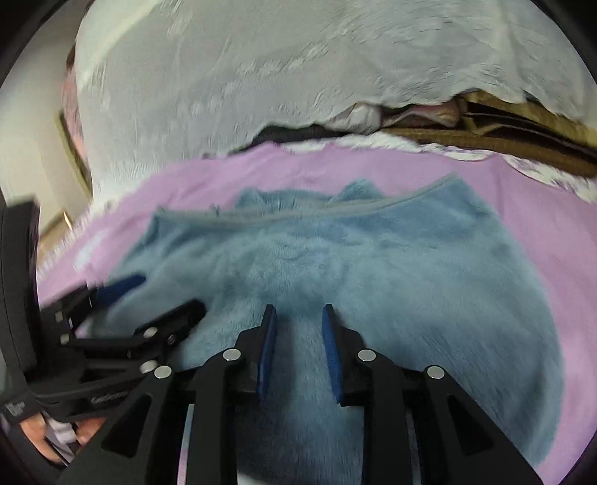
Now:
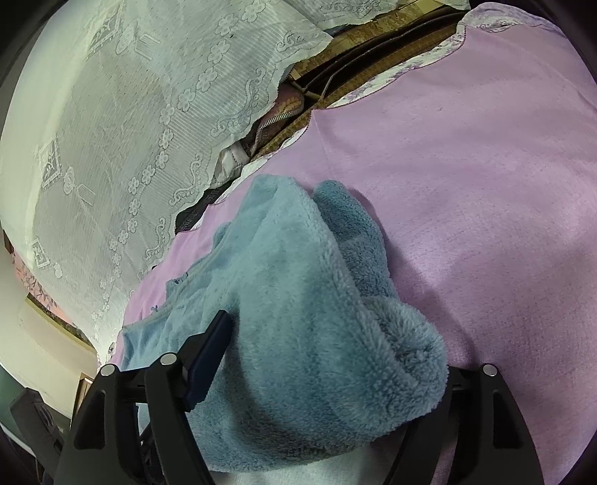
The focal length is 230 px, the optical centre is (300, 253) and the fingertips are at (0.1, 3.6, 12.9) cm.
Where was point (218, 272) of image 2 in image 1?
[360, 237]
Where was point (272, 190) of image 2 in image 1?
[477, 210]
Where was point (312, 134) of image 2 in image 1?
[484, 170]
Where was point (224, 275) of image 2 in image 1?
[376, 250]
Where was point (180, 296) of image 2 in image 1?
[277, 224]
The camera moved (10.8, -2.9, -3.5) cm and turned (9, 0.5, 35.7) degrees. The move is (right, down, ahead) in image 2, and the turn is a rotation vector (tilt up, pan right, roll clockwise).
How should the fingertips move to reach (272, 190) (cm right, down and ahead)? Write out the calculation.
In image 1: (477, 210)
Lens distortion: too large to triangulate
Depth ≈ 17.2 cm
Right of the camera ≈ -2.1 cm
Down from the camera ≈ -4.9 cm
From the fingertips = (right, down, depth) - fingertips = (-2.1, -4.9, 17.2) - (0.1, 3.6, 12.9) = (-2.2, -8.5, 4.3) cm
Would closing now pinch that exact spot? no
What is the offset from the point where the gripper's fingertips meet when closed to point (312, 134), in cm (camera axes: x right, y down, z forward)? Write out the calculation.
In image 1: (484, 170)
Lens distortion: too large to triangulate
Depth ≈ 23.6 cm
Right of the camera ≈ 1.4 cm
Down from the camera ≈ -13.6 cm
From the fingertips = (right, down, depth) - fingertips = (1.4, -13.6, 23.6) - (0.1, 3.6, 12.9) = (1.3, -17.2, 10.7) cm
Would closing now pinch that exact spot? no
